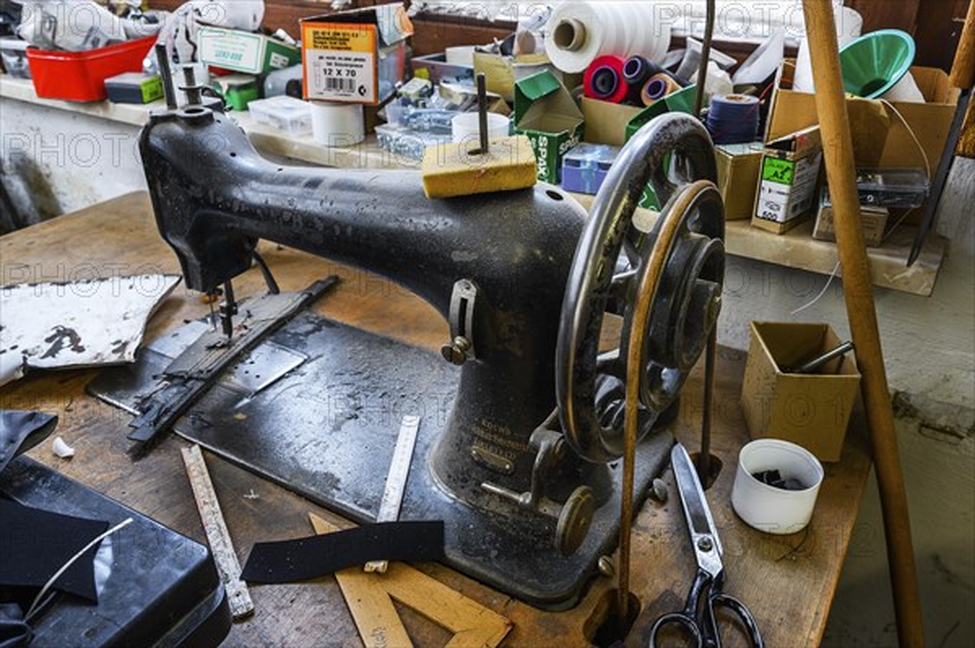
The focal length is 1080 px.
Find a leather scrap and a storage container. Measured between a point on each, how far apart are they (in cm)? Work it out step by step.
Leather scrap: at (343, 551), depth ≈ 84.7 cm
Storage container: at (798, 392), depth ≈ 91.4 cm
Gap in the image plane ≈ 39.5 cm
Depth gap = 91.4 - 84.7 = 6.7 cm
Straight-line distance = √(gap in the image plane² + depth gap²) = √(39.5² + 6.7²) = 40.1 cm
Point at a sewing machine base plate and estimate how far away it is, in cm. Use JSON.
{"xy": [356, 455], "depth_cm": 93.8}
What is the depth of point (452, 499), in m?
0.891
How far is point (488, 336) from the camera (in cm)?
82.9
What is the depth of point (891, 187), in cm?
98.7
